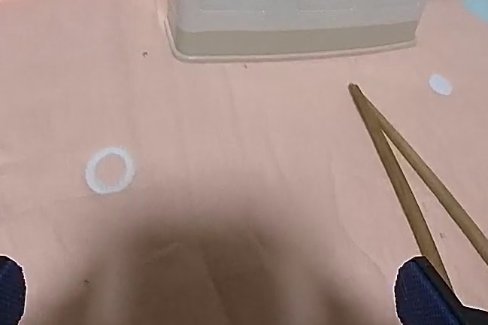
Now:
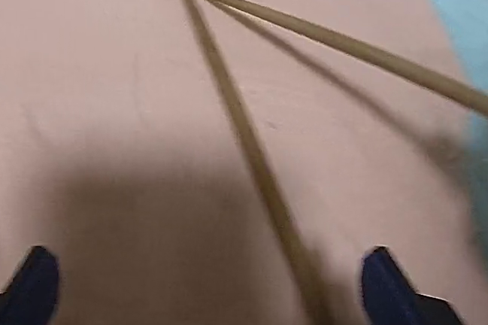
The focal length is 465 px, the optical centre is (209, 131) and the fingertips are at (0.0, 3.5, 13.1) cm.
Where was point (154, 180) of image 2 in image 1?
[361, 290]
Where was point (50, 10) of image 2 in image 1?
[240, 116]
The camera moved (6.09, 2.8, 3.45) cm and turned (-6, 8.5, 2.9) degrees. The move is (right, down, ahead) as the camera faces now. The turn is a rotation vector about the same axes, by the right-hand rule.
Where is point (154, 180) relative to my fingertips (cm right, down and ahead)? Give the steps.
In image 1: (361, 290)
Lens distortion: too large to triangulate
Depth: about 17.3 cm
Right of the camera = (x - centre x) * depth / focal length = (154 - 209) * 17.3 / 465 = -2.0 cm
Down from the camera = (y - centre y) * depth / focal length = (180 - 131) * 17.3 / 465 = 1.8 cm
Offset = (right, down, depth) - fingertips = (-2.0, 1.8, 17.3) - (0.0, 3.5, 13.1) = (-2.0, -1.7, 4.2) cm
Would closing now pinch that exact spot? no
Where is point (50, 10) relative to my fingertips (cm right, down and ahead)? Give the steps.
In image 1: (240, 116)
Lens distortion: too large to triangulate
Depth: about 23.0 cm
Right of the camera: about -8.5 cm
Down from the camera: about -6.4 cm
Offset = (right, down, depth) - fingertips = (-8.5, -6.4, 23.0) - (0.0, 3.5, 13.1) = (-8.5, -9.9, 9.9) cm
Would closing now pinch that exact spot? no
